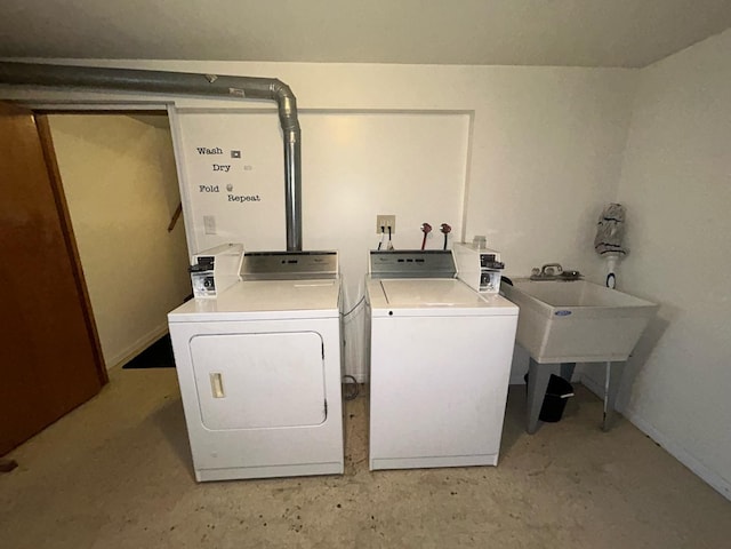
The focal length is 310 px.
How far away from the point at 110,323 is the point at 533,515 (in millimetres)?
3285

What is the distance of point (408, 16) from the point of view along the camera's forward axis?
1407mm

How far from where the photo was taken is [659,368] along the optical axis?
5.93 feet

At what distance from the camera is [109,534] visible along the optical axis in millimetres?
1330

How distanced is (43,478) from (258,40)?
2531mm

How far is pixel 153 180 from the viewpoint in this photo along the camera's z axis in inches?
125

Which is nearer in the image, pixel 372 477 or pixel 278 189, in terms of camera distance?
pixel 372 477

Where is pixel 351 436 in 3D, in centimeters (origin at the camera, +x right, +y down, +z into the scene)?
(-9, 98, 187)

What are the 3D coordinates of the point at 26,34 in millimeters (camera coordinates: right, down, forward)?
(-1701, -1202, 1549)

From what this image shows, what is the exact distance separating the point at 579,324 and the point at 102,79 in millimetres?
2935

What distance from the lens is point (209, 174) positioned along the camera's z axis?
2.04 meters

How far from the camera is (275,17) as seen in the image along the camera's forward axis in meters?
1.41

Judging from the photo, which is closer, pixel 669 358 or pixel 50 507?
pixel 50 507

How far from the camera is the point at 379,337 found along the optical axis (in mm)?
1408

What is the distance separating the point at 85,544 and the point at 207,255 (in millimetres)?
1313

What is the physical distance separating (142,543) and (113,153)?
2870 millimetres

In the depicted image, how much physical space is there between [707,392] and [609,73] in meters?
1.91

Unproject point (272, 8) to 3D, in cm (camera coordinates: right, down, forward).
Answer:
(-41, -116, 135)

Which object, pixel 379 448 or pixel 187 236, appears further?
pixel 187 236

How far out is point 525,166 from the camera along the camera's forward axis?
2.06 metres

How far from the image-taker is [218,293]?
156 cm
